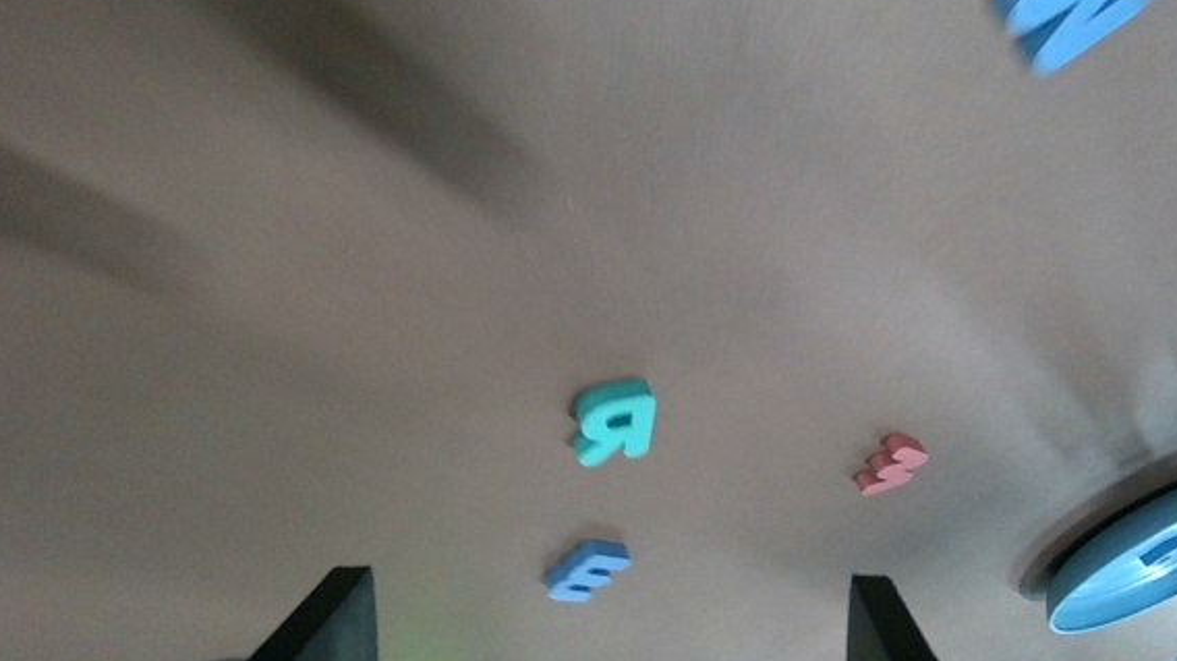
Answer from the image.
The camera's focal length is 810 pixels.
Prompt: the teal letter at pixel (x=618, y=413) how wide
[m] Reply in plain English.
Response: Somewhere near 0.025 meters.

